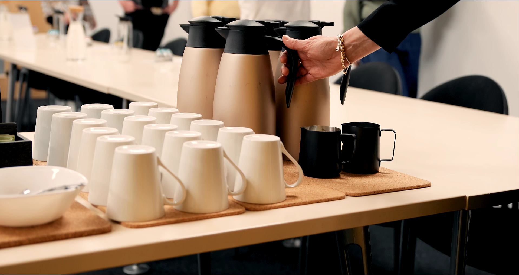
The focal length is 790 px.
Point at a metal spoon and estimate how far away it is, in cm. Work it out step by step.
Pixel: (54, 189)
Edges: (20, 193), (85, 184)
Apparent size = √((85 − 20)² + (193 − 184)²) = 66 px
Actual size ≈ 9.1 cm
Depth = focal length × actual size ÷ apparent size = 790 × 9.1 ÷ 66 = 108.9 cm
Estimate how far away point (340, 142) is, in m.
1.356
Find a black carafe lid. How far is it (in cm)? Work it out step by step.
Pixel: (303, 28)
Edges: (275, 32), (332, 25)
Apparent size = √((332 − 275)² + (32 − 25)²) = 57 px
Actual size ≈ 10.6 cm
Depth = focal length × actual size ÷ apparent size = 790 × 10.6 ÷ 57 = 146.9 cm
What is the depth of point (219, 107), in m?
1.416
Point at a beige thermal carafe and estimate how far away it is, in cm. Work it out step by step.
Pixel: (303, 95)
Edges: (297, 159), (305, 20)
Apparent size = √((305 − 297)² + (159 − 20)²) = 139 px
Actual size ≈ 25.9 cm
Depth = focal length × actual size ÷ apparent size = 790 × 25.9 ÷ 139 = 147.2 cm
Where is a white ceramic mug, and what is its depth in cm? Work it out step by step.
Pixel: (137, 185)
Edges: (134, 145), (140, 221)
Apparent size = √((140 − 134)² + (221 − 145)²) = 76 px
Actual size ≈ 10.8 cm
Depth = focal length × actual size ÷ apparent size = 790 × 10.8 ÷ 76 = 112.3 cm
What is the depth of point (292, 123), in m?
1.455
